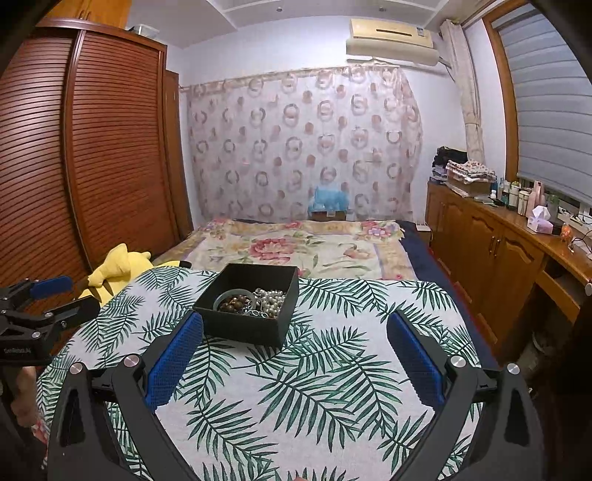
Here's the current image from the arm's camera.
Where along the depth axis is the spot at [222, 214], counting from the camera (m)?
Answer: 2.365 metres.
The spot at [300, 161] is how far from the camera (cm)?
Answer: 204.4 centimetres.
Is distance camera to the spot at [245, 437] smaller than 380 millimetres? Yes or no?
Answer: Yes.
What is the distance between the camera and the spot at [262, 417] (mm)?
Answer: 196 millimetres.
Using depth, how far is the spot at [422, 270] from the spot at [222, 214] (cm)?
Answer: 203.4 centimetres.
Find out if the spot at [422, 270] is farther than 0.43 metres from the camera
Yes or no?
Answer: Yes.
